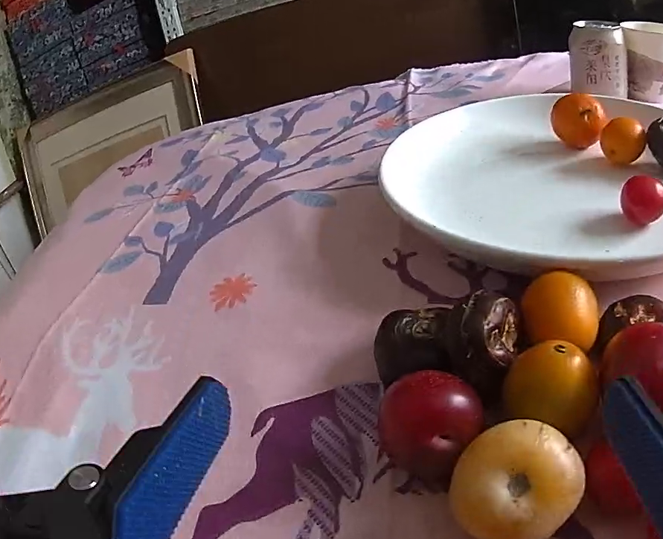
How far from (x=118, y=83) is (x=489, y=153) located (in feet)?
3.789

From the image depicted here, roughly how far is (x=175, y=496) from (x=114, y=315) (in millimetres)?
249

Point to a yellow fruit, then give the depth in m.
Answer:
(514, 482), 0.117 m

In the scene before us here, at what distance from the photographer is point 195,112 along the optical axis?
113.3 cm

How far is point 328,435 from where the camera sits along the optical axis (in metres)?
0.187

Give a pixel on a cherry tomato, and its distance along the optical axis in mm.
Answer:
(643, 200), 211 mm

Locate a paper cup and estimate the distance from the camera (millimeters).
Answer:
[651, 59], 352 millimeters

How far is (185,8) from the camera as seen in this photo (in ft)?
3.582

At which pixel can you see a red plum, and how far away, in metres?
(429, 420), 0.144 metres

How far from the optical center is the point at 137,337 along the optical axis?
10.81 inches

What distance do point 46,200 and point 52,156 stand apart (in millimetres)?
137

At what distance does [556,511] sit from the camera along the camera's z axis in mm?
110

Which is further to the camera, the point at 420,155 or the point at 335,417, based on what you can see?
the point at 420,155

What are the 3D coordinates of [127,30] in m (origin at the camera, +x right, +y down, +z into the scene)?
(-0.645, -0.692, 1.147)

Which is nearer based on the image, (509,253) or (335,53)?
(509,253)

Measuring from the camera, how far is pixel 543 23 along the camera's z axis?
944 millimetres

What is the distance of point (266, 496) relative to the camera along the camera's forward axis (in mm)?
168

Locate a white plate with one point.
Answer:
[422,204]

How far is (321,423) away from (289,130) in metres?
0.414

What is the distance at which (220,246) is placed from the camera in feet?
1.113

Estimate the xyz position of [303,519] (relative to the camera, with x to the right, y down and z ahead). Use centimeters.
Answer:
(-1.4, 9.4, 15.6)

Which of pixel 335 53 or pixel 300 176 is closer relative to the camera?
pixel 300 176

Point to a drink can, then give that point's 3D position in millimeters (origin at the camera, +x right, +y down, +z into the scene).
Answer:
[597,59], at (259, -214, 368)
